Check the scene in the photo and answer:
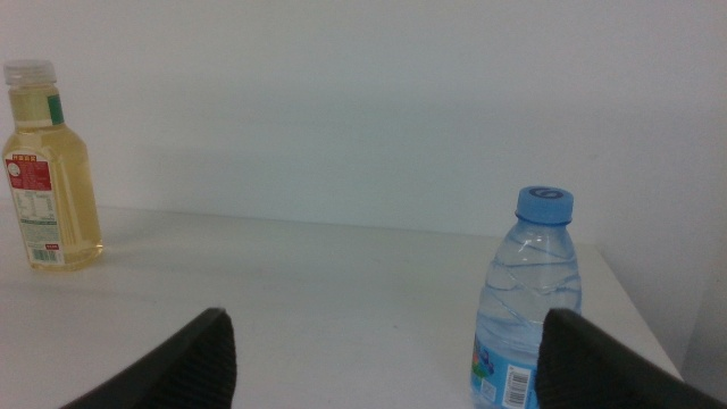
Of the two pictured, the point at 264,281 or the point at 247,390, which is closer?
the point at 247,390

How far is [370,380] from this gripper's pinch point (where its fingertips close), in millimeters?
292

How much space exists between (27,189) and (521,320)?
18.18 inches

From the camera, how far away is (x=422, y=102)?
1.986 ft

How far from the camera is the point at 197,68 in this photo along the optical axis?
0.626 metres

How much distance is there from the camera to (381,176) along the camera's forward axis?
64.7cm

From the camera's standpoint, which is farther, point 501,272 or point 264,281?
point 264,281

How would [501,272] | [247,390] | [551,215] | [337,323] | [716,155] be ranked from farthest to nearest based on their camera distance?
[716,155] → [337,323] → [247,390] → [501,272] → [551,215]

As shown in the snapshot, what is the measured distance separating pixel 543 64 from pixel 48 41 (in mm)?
595

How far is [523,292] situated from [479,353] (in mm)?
58

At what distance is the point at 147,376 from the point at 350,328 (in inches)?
14.95

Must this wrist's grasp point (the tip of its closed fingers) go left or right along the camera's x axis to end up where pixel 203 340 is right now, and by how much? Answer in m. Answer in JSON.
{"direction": "left", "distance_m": 0.037}

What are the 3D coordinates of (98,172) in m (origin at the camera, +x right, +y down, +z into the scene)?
(-0.358, -0.043, 0.697)

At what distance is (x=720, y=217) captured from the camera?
0.610m

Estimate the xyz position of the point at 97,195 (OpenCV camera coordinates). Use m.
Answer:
(-0.366, -0.011, 0.710)

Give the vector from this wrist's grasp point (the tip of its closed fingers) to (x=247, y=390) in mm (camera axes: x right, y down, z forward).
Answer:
(-91, 104, 257)

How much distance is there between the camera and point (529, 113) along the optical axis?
0.594 meters

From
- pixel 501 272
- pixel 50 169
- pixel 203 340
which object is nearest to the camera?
pixel 203 340

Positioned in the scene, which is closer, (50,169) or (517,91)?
(50,169)

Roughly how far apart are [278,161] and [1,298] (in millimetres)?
323

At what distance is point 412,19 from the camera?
574 mm

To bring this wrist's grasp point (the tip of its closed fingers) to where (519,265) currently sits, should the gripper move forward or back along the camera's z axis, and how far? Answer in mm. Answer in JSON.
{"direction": "forward", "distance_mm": 197}

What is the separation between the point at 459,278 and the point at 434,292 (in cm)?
4.4

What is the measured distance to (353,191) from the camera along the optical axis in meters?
0.659

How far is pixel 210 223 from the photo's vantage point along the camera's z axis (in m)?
0.655

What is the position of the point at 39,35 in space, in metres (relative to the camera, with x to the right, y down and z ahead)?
(-0.401, -0.208, 0.637)

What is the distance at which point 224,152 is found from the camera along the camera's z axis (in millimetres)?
663
